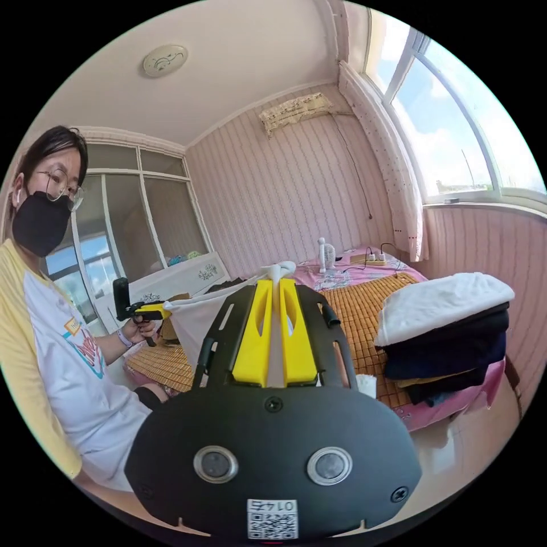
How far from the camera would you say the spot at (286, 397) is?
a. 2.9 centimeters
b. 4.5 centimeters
b. 4.5 centimeters

